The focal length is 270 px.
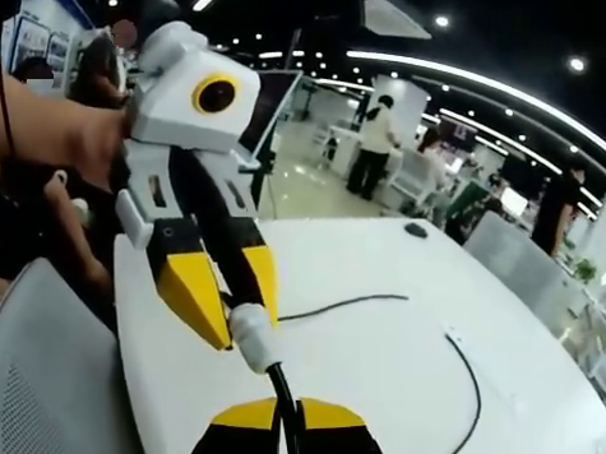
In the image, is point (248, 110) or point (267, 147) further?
point (267, 147)

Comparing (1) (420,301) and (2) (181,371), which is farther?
(1) (420,301)

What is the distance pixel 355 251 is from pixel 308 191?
2.696 metres

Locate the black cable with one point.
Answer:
[285,398]

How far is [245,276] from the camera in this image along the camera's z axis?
140mm

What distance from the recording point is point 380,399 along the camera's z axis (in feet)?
1.046

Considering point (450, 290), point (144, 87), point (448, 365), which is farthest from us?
point (450, 290)

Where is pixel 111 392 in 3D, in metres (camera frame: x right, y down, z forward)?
(-0.224, 0.186, 0.212)

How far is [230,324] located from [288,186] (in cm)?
322.8

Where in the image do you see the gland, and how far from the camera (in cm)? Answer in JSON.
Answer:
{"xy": [248, 329], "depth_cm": 11.3}

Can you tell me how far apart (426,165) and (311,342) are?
2.793 meters

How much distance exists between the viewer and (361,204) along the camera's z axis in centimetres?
346.1

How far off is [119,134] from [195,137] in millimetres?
59

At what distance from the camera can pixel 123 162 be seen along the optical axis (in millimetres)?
129

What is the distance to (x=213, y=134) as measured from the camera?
0.162 m

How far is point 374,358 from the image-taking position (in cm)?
38.8

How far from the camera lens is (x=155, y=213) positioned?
121 millimetres

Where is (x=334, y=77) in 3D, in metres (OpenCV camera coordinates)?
(0.813, -3.597, 5.710)

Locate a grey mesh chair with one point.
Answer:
(36,435)

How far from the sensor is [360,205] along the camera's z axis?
11.215ft
